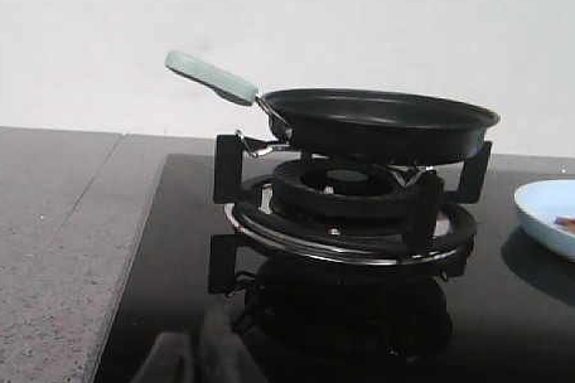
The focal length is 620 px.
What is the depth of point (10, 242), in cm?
42.2
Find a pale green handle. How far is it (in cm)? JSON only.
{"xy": [211, 76], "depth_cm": 39.4}
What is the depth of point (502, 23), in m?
0.68
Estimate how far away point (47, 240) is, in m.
0.43
